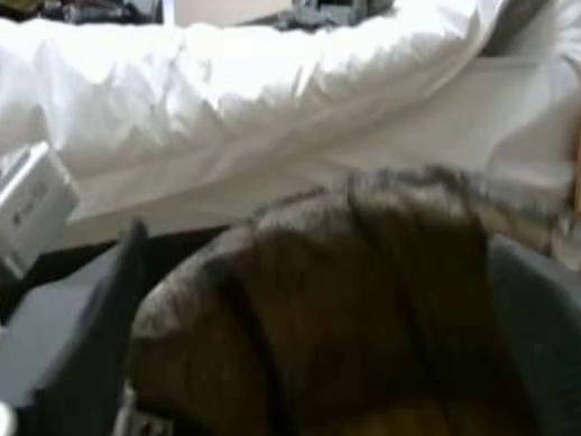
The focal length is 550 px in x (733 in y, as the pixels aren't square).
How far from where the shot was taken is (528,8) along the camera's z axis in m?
1.155

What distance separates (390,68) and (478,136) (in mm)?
234

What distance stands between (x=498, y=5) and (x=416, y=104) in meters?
0.234

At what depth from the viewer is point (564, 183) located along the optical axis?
1118mm

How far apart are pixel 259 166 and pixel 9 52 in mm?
339

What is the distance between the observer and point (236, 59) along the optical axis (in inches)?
31.82

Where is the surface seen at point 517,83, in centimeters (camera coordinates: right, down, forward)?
(42.9, -18.9, 106.2)

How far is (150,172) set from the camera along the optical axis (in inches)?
28.99

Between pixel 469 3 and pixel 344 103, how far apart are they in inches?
12.27

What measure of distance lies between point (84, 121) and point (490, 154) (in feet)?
2.310

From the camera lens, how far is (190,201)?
77.2cm

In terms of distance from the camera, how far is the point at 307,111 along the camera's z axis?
2.666 ft

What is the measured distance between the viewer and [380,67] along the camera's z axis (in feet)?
2.852

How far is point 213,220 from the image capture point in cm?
81.1

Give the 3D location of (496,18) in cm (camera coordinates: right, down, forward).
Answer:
(36.9, -26.7, 101.6)

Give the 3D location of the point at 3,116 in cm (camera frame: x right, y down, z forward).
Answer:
(-34.4, -9.1, 65.7)

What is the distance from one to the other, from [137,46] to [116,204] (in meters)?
0.167

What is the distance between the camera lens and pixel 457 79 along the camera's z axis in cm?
99.1
